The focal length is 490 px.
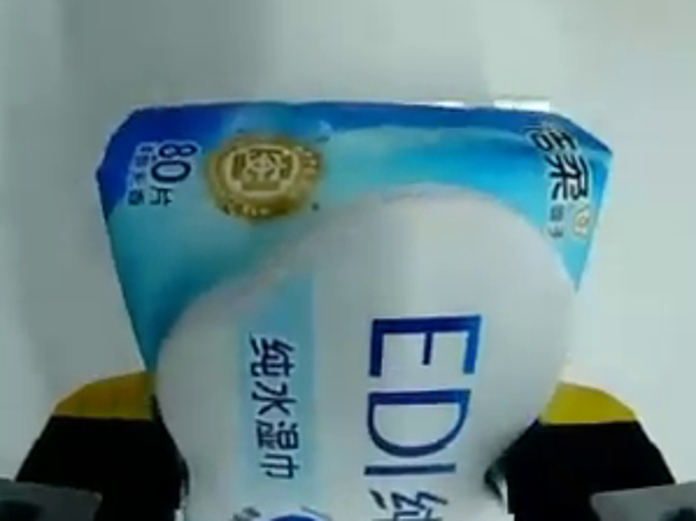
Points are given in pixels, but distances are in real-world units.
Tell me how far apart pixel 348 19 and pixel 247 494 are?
0.120 meters

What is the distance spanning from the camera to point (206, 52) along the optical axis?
4.93 inches

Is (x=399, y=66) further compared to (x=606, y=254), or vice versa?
(x=606, y=254)

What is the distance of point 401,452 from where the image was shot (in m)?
0.076

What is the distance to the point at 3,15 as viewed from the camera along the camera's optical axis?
11.4cm

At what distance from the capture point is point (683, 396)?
186mm

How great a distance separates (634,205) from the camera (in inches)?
5.96

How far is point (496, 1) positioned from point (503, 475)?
125mm

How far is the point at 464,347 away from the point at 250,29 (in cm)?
10.4

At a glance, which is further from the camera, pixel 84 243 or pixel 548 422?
pixel 84 243

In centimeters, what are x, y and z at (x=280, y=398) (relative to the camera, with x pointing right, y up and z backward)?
(-1.0, -2.1, -7.2)

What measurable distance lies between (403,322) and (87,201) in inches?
4.51

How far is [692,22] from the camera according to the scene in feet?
0.432

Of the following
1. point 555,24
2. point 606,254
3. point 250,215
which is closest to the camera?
point 250,215

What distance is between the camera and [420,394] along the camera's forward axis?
0.072 m

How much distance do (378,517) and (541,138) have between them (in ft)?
0.229

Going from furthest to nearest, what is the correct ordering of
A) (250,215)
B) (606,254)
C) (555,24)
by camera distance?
(606,254), (555,24), (250,215)

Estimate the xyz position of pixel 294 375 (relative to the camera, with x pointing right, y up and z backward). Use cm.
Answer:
(-0.8, -1.7, -7.0)

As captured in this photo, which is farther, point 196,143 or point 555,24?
point 555,24

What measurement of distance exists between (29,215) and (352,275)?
12.7 centimetres

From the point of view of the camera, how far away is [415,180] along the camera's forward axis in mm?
66

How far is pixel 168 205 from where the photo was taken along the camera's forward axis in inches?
2.58

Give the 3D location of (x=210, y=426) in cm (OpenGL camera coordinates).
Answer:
(-2.1, -2.8, -7.4)
